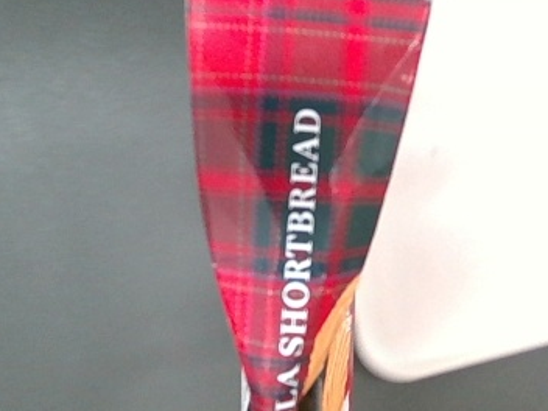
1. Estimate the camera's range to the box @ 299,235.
10.8 centimeters.
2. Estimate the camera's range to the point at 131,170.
34.8 centimeters.
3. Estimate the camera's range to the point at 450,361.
38.7 centimeters.
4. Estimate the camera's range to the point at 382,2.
10.1 centimeters.
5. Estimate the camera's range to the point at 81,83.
33.9 centimeters.
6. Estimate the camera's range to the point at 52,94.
33.8 centimeters.
